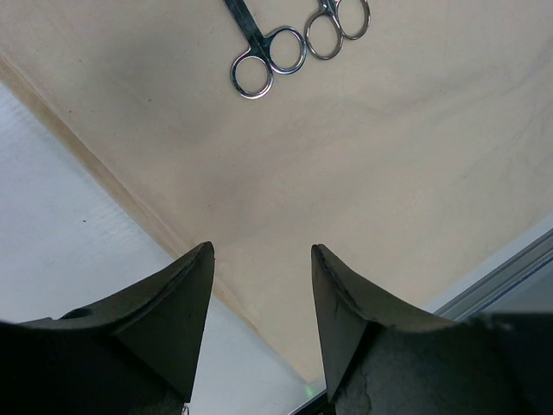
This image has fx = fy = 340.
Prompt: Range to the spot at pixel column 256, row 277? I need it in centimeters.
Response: about 28.8 centimeters

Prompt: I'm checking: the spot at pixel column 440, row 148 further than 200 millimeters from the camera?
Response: yes

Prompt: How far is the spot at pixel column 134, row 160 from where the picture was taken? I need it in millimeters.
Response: about 211 millimeters

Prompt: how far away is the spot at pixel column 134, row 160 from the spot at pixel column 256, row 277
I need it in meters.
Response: about 0.137 meters

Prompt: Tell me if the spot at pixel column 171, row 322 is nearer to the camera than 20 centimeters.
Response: yes

